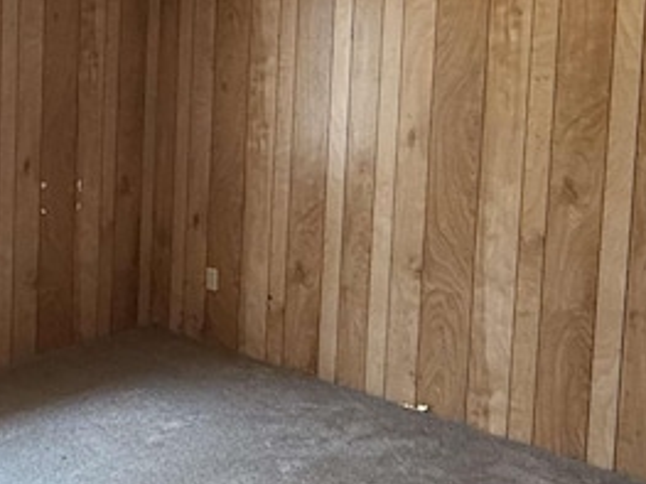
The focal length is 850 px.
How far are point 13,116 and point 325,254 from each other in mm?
1566

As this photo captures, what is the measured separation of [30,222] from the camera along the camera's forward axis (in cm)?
387

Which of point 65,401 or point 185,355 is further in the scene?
point 185,355

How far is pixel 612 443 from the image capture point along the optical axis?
137 inches

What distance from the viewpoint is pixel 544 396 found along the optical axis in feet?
11.9

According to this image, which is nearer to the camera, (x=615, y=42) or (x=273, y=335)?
(x=615, y=42)

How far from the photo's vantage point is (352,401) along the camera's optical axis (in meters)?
3.88

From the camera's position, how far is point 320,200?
401 cm

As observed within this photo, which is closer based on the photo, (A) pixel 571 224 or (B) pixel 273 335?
(A) pixel 571 224

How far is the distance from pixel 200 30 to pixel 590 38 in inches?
72.9

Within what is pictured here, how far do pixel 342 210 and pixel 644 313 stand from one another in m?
1.25

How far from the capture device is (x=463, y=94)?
3584mm

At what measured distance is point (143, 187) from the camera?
4455mm

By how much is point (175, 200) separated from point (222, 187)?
0.32 metres

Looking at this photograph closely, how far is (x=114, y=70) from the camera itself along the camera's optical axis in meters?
4.14

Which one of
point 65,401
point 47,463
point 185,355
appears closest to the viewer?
point 47,463

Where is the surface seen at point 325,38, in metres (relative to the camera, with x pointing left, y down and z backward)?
(-0.01, -0.93, -3.87)

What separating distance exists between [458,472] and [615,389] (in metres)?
0.65

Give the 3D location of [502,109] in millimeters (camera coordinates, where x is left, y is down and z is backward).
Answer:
(-686, -536, -3516)

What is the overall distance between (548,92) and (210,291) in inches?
76.5

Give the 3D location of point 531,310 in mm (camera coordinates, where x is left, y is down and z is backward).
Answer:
(-773, 241, -3586)

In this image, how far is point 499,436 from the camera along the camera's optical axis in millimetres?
3702

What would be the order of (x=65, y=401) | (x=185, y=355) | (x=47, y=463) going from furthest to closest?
1. (x=185, y=355)
2. (x=65, y=401)
3. (x=47, y=463)
